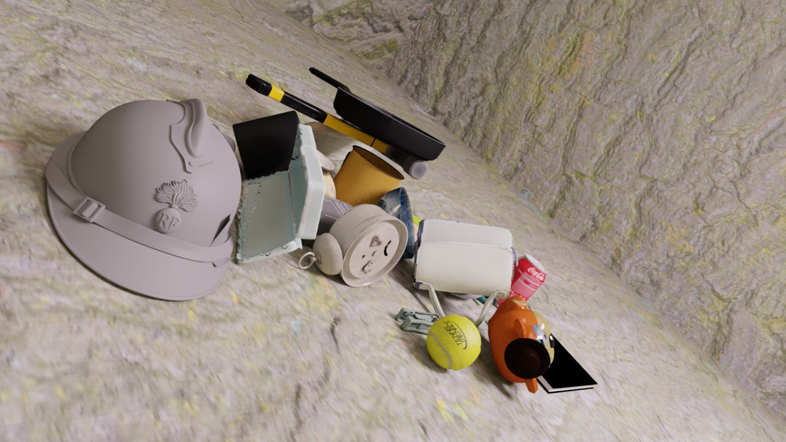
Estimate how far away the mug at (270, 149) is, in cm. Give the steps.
Edges: (234, 136), (299, 121)
True size ~ 9.2 cm
Apparent size = sqrt((299 - 234)**2 + (136 - 121)**2) = 67 px
Focal length ~ 560 px
Distance from the camera = focal length * true size / apparent size = 560 * 9.2 / 67 = 76.9 cm
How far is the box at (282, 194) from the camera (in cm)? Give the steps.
Edges: (299, 124), (292, 251)
True size ~ 14.8 cm
Apparent size = sqrt((299 - 292)**2 + (251 - 124)**2) = 127 px
Distance from the camera = focal length * true size / apparent size = 560 * 14.8 / 127 = 65.3 cm
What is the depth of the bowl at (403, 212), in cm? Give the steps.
Edges: (384, 194), (413, 256)
True size ~ 10.9 cm
Apparent size = sqrt((413 - 384)**2 + (256 - 194)**2) = 68 px
Distance from the camera = focal length * true size / apparent size = 560 * 10.9 / 68 = 89.8 cm
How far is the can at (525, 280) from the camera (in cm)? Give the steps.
Edges: (535, 258), (524, 299)
True size ~ 7.9 cm
Apparent size = sqrt((535 - 524)**2 + (299 - 258)**2) = 42 px
Distance from the camera = focal length * true size / apparent size = 560 * 7.9 / 42 = 105.3 cm
